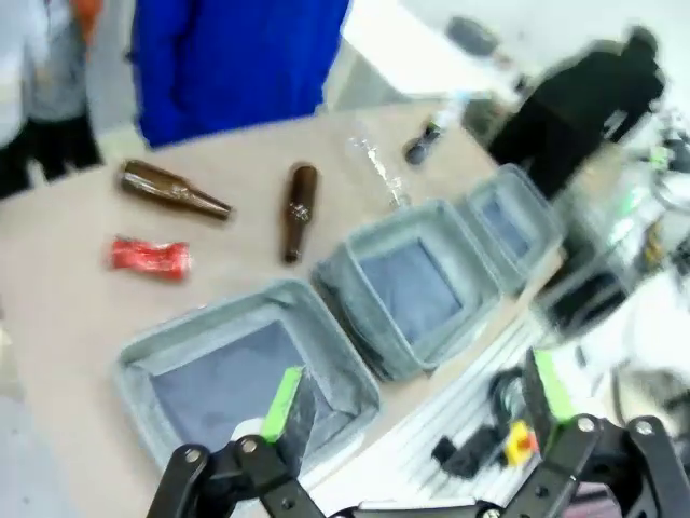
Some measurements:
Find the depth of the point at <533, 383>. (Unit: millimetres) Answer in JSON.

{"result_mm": 115}

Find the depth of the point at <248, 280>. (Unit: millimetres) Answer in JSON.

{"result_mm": 574}

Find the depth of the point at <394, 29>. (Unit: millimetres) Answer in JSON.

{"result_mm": 1326}

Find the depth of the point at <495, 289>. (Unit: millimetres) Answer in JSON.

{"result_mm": 693}

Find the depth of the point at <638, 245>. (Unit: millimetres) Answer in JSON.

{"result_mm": 1679}

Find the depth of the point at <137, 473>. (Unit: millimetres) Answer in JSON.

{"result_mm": 373}

